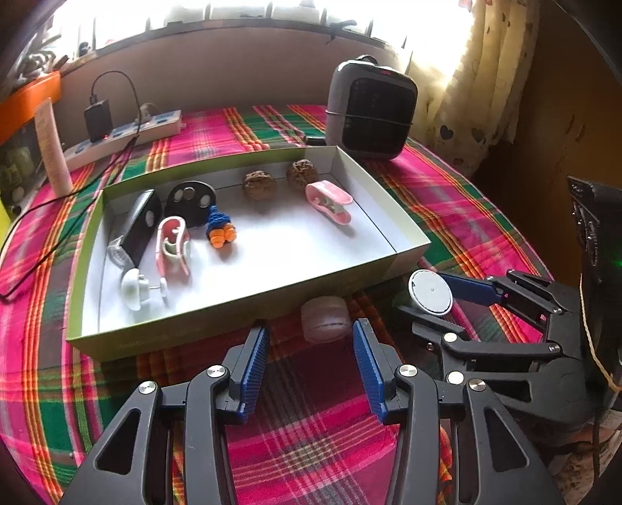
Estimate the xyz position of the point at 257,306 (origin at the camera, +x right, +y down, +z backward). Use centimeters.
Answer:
(-2.7, 2.2, -11.9)

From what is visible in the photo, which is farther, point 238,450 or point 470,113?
point 470,113

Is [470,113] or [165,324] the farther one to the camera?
[470,113]

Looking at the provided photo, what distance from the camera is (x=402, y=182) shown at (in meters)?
0.28

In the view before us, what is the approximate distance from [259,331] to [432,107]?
0.81m

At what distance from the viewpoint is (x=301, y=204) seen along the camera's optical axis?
0.21m

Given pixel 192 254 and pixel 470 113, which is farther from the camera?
pixel 470 113

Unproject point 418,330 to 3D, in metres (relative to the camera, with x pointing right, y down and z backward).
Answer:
(0.060, 0.037, -0.121)

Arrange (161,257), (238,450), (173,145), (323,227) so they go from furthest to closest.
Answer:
(173,145)
(323,227)
(161,257)
(238,450)

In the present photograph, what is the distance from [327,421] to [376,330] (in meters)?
0.07

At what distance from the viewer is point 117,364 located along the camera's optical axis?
0.332ft

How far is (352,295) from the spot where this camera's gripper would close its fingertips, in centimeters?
4.4

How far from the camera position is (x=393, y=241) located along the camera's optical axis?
19.4 cm

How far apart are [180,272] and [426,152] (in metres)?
0.45

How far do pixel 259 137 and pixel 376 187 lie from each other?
20.8 centimetres

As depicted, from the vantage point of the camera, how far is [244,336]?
0.431 feet

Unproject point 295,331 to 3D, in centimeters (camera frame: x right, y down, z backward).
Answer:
(-0.9, 4.0, -13.9)

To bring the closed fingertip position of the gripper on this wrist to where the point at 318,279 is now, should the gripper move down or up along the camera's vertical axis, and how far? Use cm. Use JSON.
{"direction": "up", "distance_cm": 2.7}

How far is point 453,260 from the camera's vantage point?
0.20m

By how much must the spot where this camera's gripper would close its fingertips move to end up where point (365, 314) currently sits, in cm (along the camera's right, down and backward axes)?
(3.6, -0.1, -2.2)

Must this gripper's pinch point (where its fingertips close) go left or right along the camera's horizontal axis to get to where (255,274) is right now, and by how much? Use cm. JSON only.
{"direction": "left", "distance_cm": 3.7}

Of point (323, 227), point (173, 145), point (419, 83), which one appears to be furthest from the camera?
point (419, 83)

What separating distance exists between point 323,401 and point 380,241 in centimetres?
13.6

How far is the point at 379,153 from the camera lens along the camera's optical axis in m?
0.28

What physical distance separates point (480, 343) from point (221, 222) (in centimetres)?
17.7

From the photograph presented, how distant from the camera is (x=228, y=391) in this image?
0.235 ft

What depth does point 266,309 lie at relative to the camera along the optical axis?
0.13 meters
